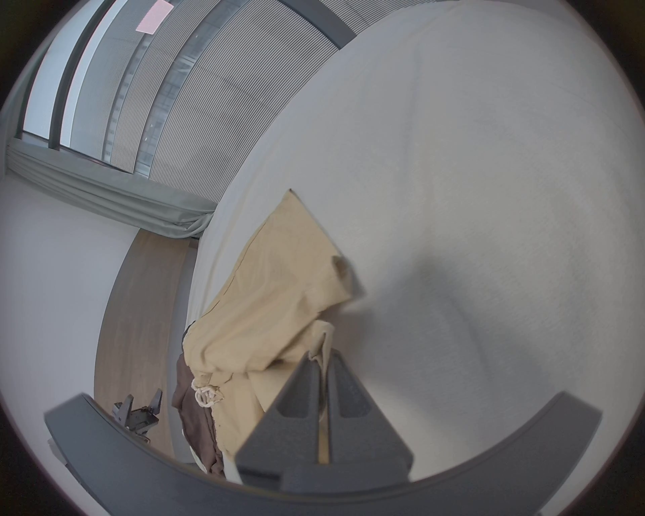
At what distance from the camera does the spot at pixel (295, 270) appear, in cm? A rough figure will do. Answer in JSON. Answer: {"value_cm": 19}
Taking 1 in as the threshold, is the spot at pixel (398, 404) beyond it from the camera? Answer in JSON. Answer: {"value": true}
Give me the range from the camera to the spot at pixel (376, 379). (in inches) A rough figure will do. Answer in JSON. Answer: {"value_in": 4}
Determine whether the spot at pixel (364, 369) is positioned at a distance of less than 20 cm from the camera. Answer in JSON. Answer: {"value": true}
